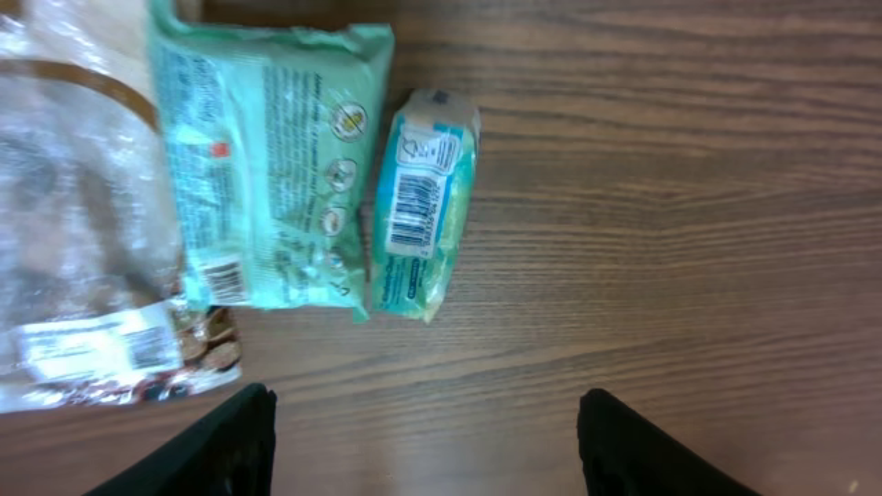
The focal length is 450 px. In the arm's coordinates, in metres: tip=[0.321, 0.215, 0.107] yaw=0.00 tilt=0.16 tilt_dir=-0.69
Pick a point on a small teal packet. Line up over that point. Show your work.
Small teal packet: pixel (419, 207)
Where the gripper would land: (414, 251)
Gap right in the picture ≈ 0.002 m
Gap up in the picture ≈ 0.016 m
Picture right, in the arm's axes = (cos(yaw), sin(yaw)) = (cos(0.00), sin(0.00)) = (1.000, 0.000)
Picture up, in the arm's axes = (-sin(yaw), cos(yaw)) = (0.000, 1.000)
Move = gap right × picture right + gap up × picture up = 0.002 × (1.000, 0.000) + 0.016 × (0.000, 1.000) = (0.002, 0.016) m
Goal = tip + move = (0.321, 0.215) + (0.002, 0.016) = (0.323, 0.231) m
Length of the move = √(0.002² + 0.016²) = 0.016 m
Lined up to begin with (within 0.02 m)? 0.016 < 0.02, so yes
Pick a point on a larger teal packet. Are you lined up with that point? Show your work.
Larger teal packet: pixel (269, 164)
Where the gripper would land: (414, 251)
Gap right in the picture ≈ -0.048 m
Gap up in the picture ≈ 0.024 m
Picture right, in the arm's axes = (cos(yaw), sin(yaw)) = (cos(0.00), sin(0.00)) = (1.000, 0.000)
Picture up, in the arm's axes = (-sin(yaw), cos(yaw)) = (0.000, 1.000)
Move = gap right × picture right + gap up × picture up = -0.048 × (1.000, 0.000) + 0.024 × (0.000, 1.000) = (-0.048, 0.024) m
Goal = tip + move = (0.321, 0.215) + (-0.048, 0.024) = (0.273, 0.239) m
Length of the move = √((-0.048)² + 0.024²) = 0.054 m
Lined up (within 0.02 m)? 0.054 ≥ 0.02, so no
